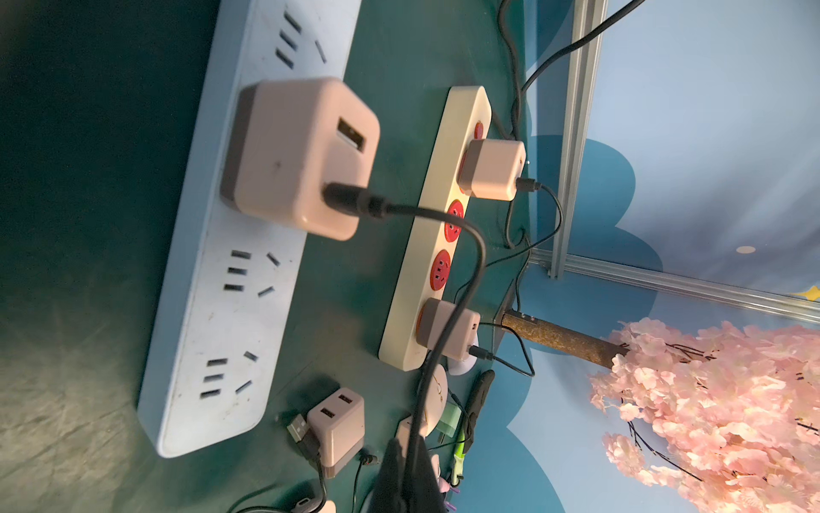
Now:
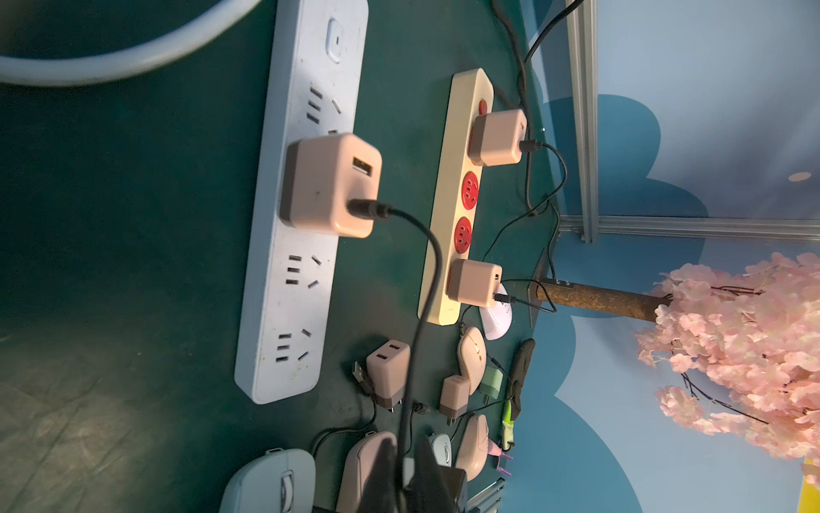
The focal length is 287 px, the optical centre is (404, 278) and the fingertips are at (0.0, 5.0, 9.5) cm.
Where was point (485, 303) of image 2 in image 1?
[459, 357]
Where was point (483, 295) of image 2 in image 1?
[458, 348]
